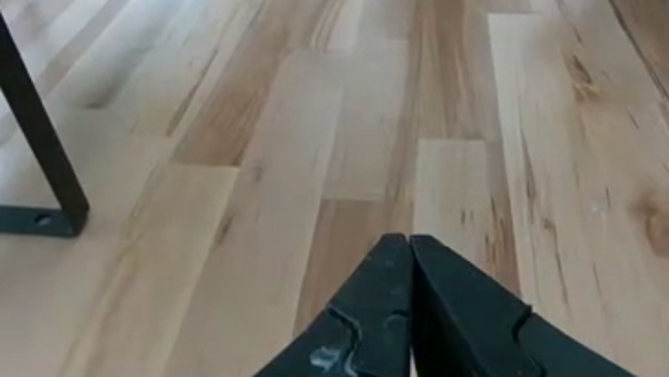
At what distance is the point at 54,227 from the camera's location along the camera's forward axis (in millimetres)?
277

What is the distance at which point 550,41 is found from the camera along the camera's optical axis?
379 millimetres

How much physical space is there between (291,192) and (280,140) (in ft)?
0.134

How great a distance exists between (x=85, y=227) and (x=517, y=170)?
20.6cm

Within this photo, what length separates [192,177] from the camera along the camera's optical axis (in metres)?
0.299

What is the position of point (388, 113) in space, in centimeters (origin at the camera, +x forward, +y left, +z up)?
(33.0, -3.0, 4.2)

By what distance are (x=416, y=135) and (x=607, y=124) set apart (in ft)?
0.338

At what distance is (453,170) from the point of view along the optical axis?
29.2 cm

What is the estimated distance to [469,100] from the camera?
0.335 metres

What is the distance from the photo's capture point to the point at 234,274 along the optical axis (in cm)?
25.2

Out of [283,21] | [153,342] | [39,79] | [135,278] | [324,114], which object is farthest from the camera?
[283,21]

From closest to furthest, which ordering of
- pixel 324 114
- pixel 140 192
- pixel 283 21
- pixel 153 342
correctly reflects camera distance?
pixel 153 342 < pixel 140 192 < pixel 324 114 < pixel 283 21

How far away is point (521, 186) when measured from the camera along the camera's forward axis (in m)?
0.282

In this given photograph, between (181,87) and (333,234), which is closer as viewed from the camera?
(333,234)

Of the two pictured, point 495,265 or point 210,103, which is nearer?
point 495,265

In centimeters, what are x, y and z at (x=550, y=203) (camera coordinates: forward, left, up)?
(27.3, -10.0, -0.7)

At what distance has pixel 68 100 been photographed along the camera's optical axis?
355 millimetres

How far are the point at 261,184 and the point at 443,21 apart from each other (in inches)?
7.63

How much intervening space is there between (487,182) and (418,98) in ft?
0.256

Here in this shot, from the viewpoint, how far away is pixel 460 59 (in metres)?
0.367

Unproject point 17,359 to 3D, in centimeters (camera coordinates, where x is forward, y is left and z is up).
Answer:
(22.8, 11.9, -6.4)

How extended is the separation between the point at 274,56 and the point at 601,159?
206 millimetres

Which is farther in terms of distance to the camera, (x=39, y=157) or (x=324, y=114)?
(x=324, y=114)
